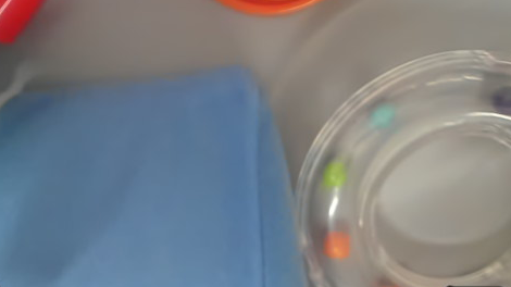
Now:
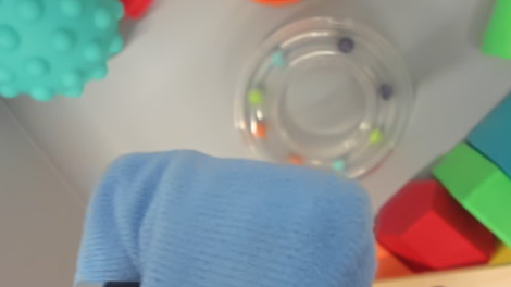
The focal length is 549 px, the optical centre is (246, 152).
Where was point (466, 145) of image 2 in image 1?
out of view
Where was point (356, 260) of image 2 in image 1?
moved
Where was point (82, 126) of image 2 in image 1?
out of view
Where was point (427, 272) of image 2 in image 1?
out of view
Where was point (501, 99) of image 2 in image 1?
out of view
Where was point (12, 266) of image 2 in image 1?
out of view
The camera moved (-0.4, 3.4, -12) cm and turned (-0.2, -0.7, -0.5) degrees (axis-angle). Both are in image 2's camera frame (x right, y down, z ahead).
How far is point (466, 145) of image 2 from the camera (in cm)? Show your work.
Same point in image 1: out of view, so can't triangulate
Depth by eye ~ 27.6 cm
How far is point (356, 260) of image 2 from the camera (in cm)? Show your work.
Same point in image 1: it moved, so can't triangulate
Depth by eye ~ 9.0 cm
